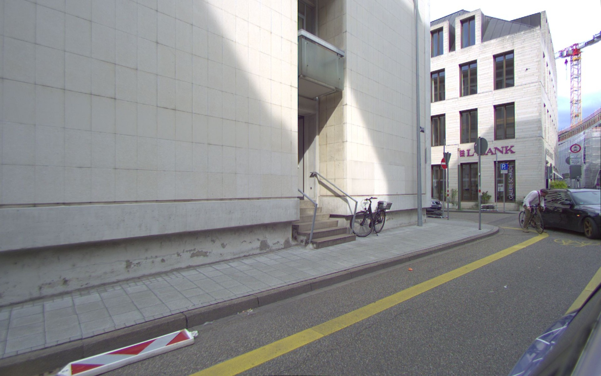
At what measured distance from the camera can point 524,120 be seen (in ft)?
72.1

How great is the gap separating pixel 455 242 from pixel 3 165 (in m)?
9.33

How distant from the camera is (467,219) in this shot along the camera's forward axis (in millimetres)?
14660

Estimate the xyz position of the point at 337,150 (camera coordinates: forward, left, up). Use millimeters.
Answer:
(9026, -1207, 946)

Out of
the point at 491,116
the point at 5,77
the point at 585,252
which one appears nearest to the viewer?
the point at 5,77

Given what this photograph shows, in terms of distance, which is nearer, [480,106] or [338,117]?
[338,117]

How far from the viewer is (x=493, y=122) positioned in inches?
919

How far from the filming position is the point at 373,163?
973 centimetres

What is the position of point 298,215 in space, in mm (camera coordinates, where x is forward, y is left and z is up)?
(7281, -41, -693)

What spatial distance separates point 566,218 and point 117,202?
14.4m

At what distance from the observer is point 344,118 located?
884 centimetres

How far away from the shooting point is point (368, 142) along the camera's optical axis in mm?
9502

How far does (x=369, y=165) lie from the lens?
378 inches

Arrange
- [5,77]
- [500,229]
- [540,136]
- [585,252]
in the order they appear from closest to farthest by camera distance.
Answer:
1. [5,77]
2. [585,252]
3. [500,229]
4. [540,136]

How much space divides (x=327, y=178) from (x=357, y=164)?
96cm

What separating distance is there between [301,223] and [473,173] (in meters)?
27.1

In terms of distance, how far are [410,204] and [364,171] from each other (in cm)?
315

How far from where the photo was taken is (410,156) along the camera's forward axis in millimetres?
11573

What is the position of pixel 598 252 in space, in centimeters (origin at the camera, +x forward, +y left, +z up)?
(710, -692, -149)

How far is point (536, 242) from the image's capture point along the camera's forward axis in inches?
331

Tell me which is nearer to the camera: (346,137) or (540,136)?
(346,137)

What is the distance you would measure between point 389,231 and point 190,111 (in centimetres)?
704

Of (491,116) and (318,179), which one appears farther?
(491,116)
